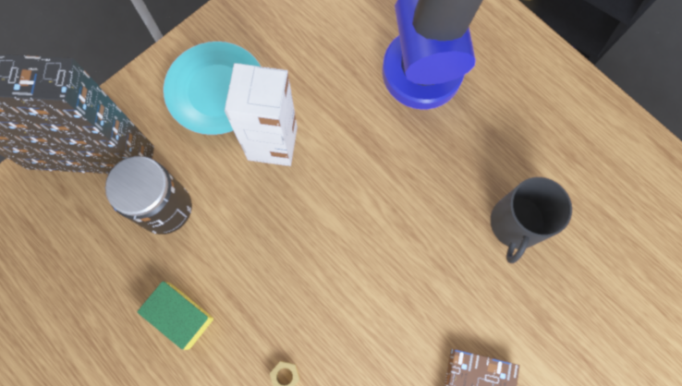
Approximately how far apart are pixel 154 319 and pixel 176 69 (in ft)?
1.35

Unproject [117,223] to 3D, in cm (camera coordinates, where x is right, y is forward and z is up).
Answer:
(-35.2, 90.0, -4.9)

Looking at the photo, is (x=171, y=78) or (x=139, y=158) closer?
(x=139, y=158)

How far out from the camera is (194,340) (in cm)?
84.3

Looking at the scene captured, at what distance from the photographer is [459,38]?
796mm

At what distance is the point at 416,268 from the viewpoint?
0.89 metres

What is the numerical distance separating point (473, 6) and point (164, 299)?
589 mm

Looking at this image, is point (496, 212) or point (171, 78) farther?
point (171, 78)

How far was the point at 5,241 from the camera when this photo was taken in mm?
891

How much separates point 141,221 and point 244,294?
192mm

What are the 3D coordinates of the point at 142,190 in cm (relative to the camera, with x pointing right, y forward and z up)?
(-26.6, 76.7, 0.3)

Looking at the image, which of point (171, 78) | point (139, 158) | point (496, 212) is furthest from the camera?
point (171, 78)

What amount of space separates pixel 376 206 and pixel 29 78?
1.681 feet

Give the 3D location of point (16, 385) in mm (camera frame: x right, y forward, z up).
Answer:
(-474, 839, -281)

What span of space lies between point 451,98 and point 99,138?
55.1 centimetres

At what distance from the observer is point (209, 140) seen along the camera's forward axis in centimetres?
93.6

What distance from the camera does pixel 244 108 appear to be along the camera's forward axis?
0.73m

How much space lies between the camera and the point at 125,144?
808 millimetres

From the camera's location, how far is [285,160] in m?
0.90

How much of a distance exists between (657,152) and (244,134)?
67.8cm

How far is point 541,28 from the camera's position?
996 mm

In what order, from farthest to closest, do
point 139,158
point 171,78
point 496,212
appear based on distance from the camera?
point 171,78 → point 496,212 → point 139,158
